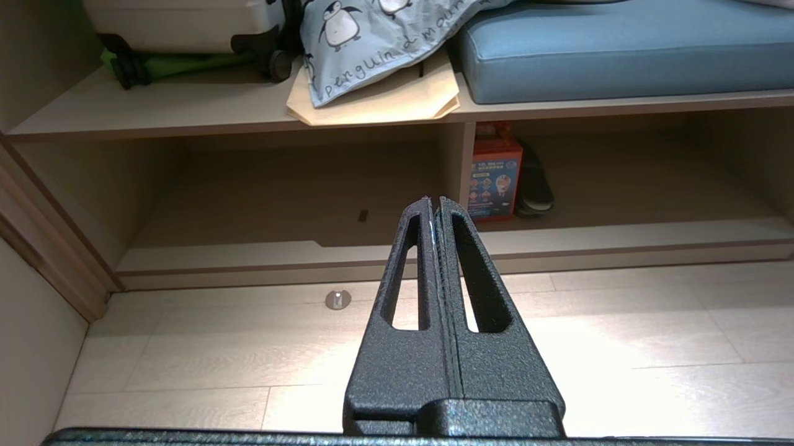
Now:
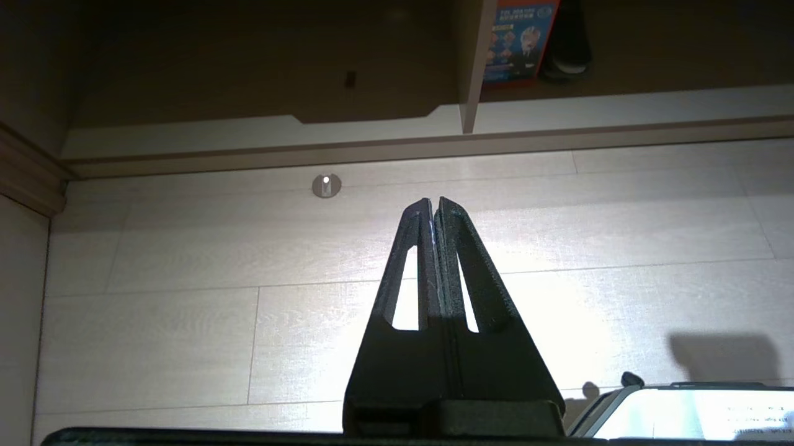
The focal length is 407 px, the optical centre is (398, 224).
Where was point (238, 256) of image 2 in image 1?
[253, 359]
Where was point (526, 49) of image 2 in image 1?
[501, 191]
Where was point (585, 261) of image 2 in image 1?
[571, 365]
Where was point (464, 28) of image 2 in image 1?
[452, 176]
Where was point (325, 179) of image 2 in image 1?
[337, 294]
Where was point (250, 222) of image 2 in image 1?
[268, 329]
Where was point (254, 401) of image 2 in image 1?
out of view
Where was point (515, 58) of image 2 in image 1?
[494, 198]
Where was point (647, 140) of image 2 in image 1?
[611, 263]
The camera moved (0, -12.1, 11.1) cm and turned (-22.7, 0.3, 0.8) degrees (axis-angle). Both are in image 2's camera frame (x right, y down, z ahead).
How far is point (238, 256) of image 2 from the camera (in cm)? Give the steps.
Same point in image 1: (253, 359)
Lens distortion: small
With the camera's turn undone = (253, 359) rotated by (22.7, -0.3, -0.8) degrees = (258, 195)
Disparity in y = 195 - 256 = -61 px
Pixels from centre = 195 - 224 = -29 px
Depth = (focal length · move down - pixels from centre · move ahead) / disparity = (407 · (-12.1) - (-29) · 11.1) / (-61) = (-4924.7 - (-321.9)) / (-61) = -4602.8 / (-61) = 75.5 cm
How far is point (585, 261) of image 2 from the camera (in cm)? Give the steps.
Same point in image 1: (571, 365)
Lens distortion: small
With the camera's turn undone = (571, 365) rotated by (22.7, -0.3, -0.8) degrees = (560, 196)
Disparity in y = 196 - 261 = -65 px
Pixels from centre = 196 - 224 = -28 px
Depth = (focal length · move down - pixels from centre · move ahead) / disparity = (407 · (-12.1) - (-28) · 11.1) / (-65) = (-4924.7 - (-310.8)) / (-65) = -4613.9 / (-65) = 71.0 cm
